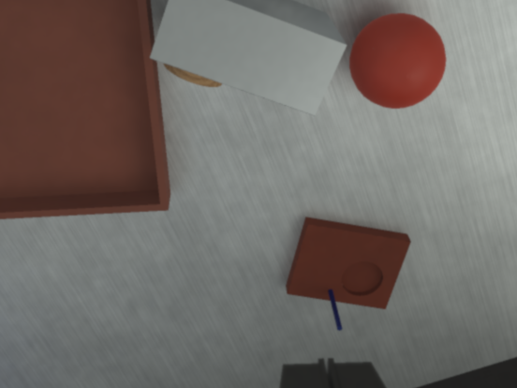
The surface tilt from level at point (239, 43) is 0 degrees.
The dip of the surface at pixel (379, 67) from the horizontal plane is 36 degrees.
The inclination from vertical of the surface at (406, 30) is 35 degrees.
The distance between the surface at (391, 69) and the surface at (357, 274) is 212 millimeters.
